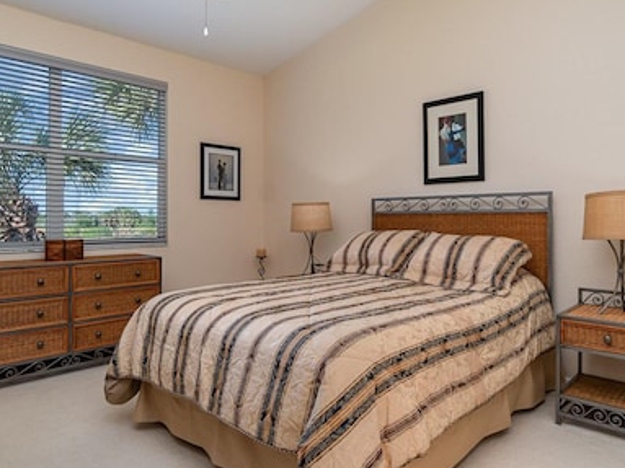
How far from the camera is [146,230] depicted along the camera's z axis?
4.66m

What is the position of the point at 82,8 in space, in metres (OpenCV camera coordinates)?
(-1.82, -1.80, 3.84)

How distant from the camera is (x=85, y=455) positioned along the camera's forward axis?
250cm

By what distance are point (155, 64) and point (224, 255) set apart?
79.6 inches

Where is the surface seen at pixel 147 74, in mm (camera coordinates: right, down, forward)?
(-1537, -1517, 4528)

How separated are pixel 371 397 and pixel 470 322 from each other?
2.74 ft

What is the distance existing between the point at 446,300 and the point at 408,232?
3.74 ft

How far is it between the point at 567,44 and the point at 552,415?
2.40 m

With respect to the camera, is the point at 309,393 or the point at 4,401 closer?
the point at 309,393

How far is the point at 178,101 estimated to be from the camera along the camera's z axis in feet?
15.6

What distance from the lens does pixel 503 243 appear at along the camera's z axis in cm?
305

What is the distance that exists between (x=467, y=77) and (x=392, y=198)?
120 centimetres

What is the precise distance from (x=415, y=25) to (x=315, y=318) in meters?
2.97

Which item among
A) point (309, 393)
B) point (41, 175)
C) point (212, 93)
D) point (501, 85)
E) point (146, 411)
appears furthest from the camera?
point (212, 93)

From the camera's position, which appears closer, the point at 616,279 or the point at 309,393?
the point at 309,393

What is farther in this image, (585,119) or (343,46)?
(343,46)

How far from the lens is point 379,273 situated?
3.46 m

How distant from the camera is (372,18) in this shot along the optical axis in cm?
427

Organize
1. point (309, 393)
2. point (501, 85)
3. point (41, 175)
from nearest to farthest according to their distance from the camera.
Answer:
point (309, 393) < point (501, 85) < point (41, 175)

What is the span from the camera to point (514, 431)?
258 centimetres

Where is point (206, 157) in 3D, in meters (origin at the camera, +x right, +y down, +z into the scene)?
(-1.08, -0.80, 4.95)

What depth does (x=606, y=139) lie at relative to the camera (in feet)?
9.48

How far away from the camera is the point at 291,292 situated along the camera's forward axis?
2.75 m
